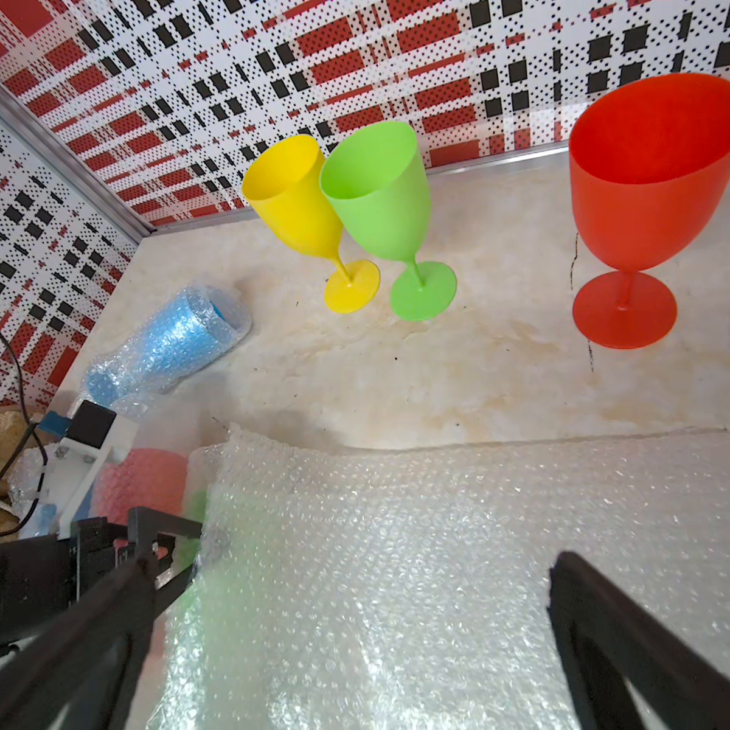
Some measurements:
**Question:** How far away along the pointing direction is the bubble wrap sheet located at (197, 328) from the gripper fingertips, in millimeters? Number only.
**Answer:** 384

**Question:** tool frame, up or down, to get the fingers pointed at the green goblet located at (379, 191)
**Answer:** up

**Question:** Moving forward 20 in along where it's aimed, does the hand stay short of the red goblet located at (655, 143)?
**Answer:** no

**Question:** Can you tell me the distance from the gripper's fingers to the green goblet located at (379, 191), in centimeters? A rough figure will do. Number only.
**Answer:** 27

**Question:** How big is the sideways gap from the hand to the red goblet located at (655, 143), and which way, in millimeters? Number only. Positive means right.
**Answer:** 188

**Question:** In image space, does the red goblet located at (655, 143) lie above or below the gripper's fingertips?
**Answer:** above

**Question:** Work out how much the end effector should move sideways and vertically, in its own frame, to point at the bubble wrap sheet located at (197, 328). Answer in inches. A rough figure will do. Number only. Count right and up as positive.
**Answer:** [-7, -4]

